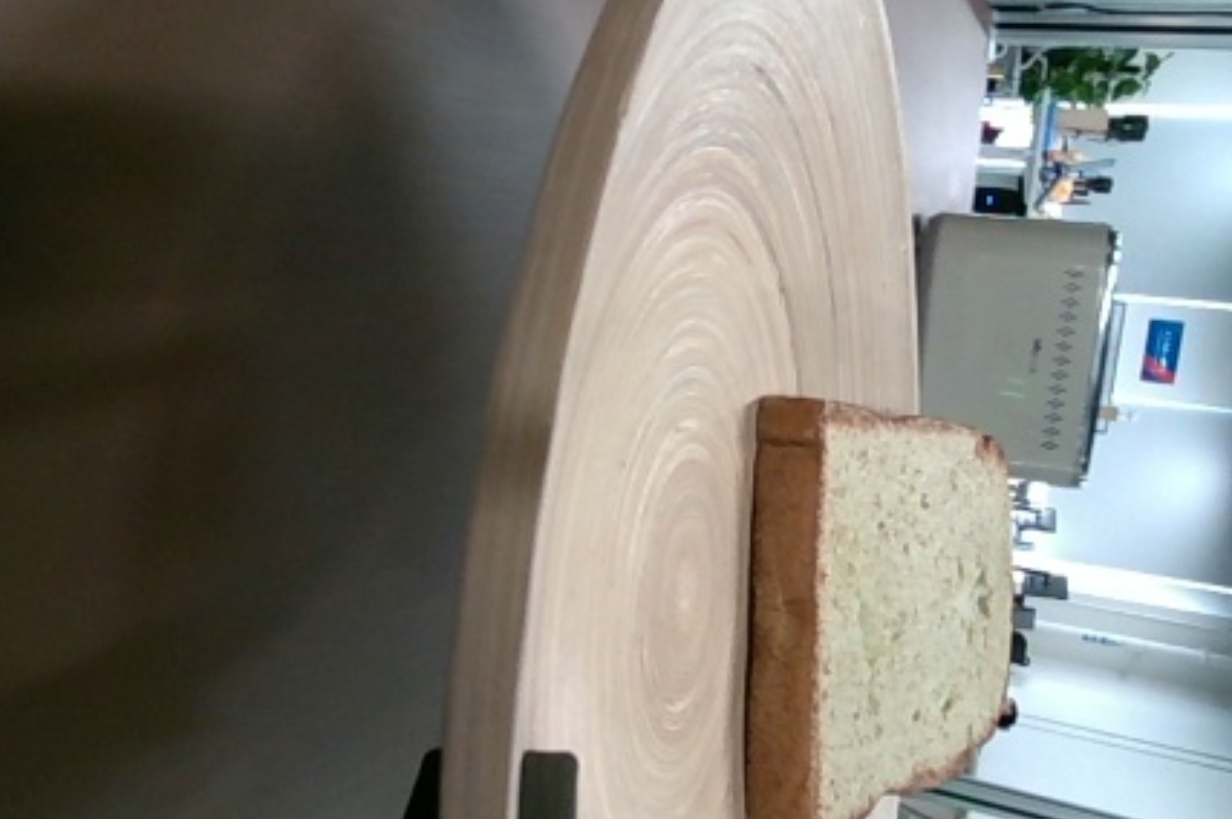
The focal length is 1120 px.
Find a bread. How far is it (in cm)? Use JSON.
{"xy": [878, 676], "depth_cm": 30.3}
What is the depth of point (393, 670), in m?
0.260
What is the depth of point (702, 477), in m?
0.253
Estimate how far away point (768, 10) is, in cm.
22.5
